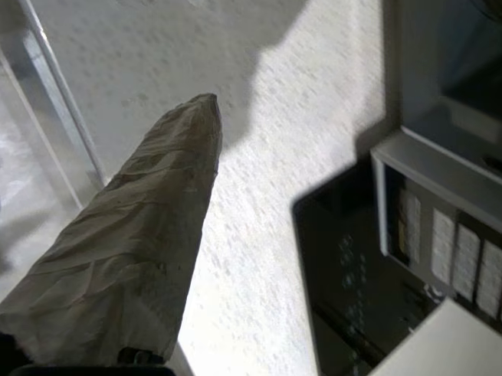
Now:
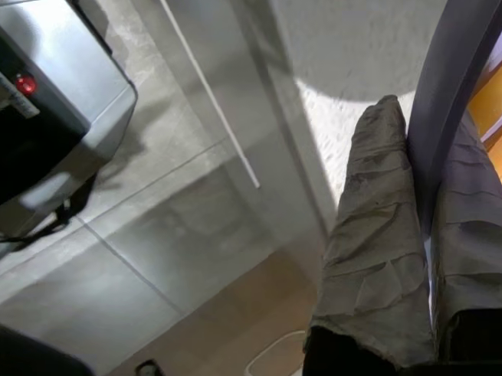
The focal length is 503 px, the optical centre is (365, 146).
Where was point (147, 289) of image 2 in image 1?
out of view
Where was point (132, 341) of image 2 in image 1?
out of view
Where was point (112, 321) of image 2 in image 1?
out of view
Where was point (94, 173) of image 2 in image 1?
out of view
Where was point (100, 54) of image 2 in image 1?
out of view
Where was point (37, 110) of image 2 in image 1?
out of view
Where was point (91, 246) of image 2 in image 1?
out of view
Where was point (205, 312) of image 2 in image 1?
out of view
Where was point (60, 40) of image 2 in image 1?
out of view
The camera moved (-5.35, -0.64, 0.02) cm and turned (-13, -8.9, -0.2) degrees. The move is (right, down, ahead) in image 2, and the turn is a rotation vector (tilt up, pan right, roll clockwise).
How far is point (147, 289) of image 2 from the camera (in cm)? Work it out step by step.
In image 1: out of view, so can't triangulate
Estimated depth ~ 152.9 cm
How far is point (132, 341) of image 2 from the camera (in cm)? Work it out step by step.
In image 1: out of view, so can't triangulate
Estimated depth ~ 163.3 cm
